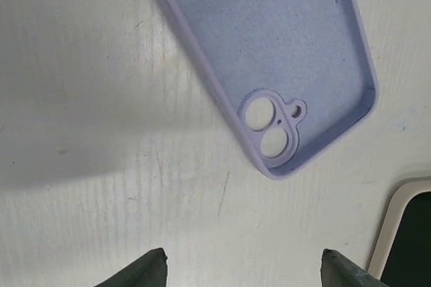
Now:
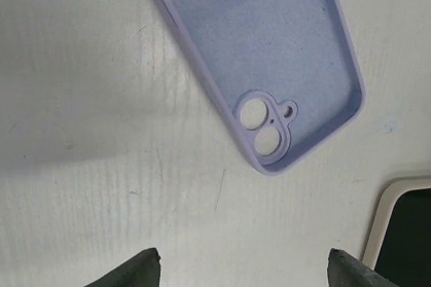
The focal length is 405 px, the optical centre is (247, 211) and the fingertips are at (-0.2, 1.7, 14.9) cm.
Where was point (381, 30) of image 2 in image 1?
[397, 23]
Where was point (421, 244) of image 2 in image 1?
out of view
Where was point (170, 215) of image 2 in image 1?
[170, 221]
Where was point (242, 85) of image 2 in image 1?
[247, 84]
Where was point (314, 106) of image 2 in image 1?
[324, 105]
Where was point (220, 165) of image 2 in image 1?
[224, 168]
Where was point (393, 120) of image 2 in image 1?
[406, 119]
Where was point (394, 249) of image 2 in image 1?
[403, 252]
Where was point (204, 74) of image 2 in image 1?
[207, 71]
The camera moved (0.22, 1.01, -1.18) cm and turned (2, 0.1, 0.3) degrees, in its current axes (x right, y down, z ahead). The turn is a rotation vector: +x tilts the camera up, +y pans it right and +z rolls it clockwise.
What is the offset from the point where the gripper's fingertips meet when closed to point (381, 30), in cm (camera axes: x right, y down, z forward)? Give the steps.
Same point in image 1: (397, 23)
Lens distortion: small
With the camera's turn undone = (397, 23) rotated by (-2, -0.1, -0.3) degrees = (393, 39)
Shift in x = 393 - 381 = 12 px
Pixels from centre = 393 - 247 = 146 px
Depth = (focal length × move right - pixels from centre × move ahead) / shift = (405 × 0.22 - 146 × (-1.18)) / 12 = (89.1 - (-172.28)) / 12 = 261.38 / 12 = 21.8 cm
Right of the camera = (x - centre x) × depth / focal length = (381 - 247) × 21.8 / 405 = 7.2 cm
Down from the camera = (y - centre y) × depth / focal length = (30 - 211) × 21.8 / 405 = -9.7 cm
Offset = (right, down, depth) - fingertips = (7.2, -9.7, 21.8) - (-0.2, 1.7, 14.9) = (7.4, -11.4, 6.9) cm
Between the fingers? no
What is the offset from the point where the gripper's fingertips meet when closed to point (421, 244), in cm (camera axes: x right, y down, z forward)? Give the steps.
Same point in image 1: out of view, so can't triangulate
Estimated depth ≈ 29.7 cm
Right of the camera ≈ 12.9 cm
Down from the camera ≈ 2.5 cm
Offset = (right, down, depth) - fingertips = (12.9, 2.5, 29.7) - (-0.2, 1.7, 14.9) = (13.1, 0.8, 14.8) cm
Between the fingers? no
